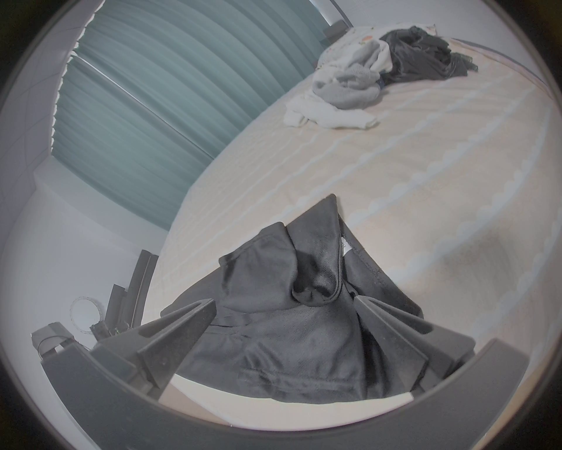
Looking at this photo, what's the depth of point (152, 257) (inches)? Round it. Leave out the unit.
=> 71
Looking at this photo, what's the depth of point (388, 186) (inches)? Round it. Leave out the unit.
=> 6
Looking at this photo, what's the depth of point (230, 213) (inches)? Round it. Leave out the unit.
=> 15
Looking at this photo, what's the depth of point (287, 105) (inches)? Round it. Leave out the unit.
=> 14
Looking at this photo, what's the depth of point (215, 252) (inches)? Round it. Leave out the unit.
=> 14
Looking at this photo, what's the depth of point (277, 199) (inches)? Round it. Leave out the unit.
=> 11
